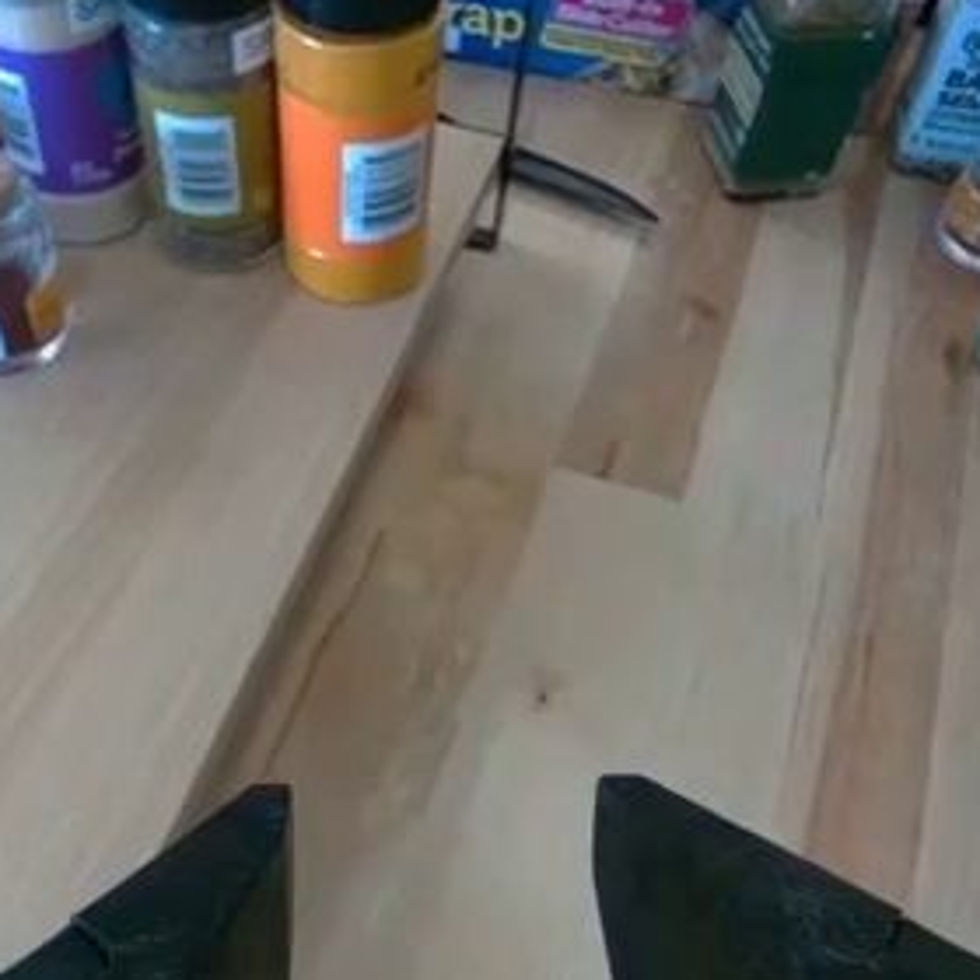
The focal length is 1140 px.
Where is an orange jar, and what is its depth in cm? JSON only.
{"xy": [348, 99], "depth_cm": 30.2}
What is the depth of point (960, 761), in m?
0.33
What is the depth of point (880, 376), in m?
0.41
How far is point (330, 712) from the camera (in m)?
0.34
